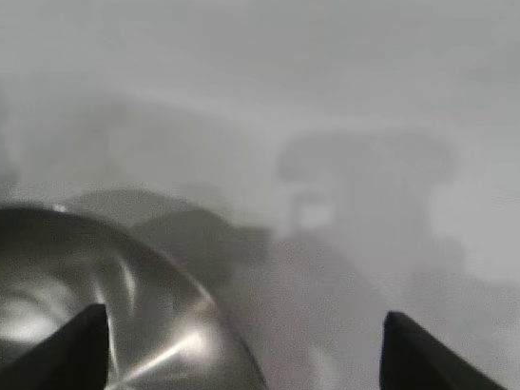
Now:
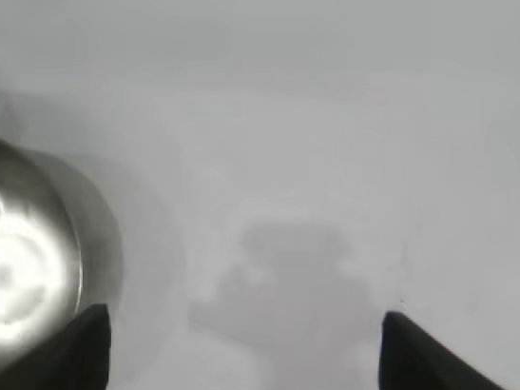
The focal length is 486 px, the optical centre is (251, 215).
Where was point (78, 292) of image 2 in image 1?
out of view
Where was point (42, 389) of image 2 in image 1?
on the gripper
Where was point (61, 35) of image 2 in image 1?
[70, 18]
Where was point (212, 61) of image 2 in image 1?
[291, 77]
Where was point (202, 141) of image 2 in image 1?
[265, 207]
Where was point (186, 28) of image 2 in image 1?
[255, 17]
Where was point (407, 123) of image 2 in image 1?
out of view
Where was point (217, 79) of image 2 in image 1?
[296, 108]
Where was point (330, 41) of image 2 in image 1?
[498, 56]
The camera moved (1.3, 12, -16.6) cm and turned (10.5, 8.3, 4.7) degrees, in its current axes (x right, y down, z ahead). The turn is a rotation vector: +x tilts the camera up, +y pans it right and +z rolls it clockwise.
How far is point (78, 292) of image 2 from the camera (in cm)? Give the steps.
Match in image 1: out of view, so can't triangulate
Depth ~ 43.5 cm
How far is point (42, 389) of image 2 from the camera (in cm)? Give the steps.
Match in image 1: it moves with the camera, so can't triangulate
Depth ~ 8.4 cm
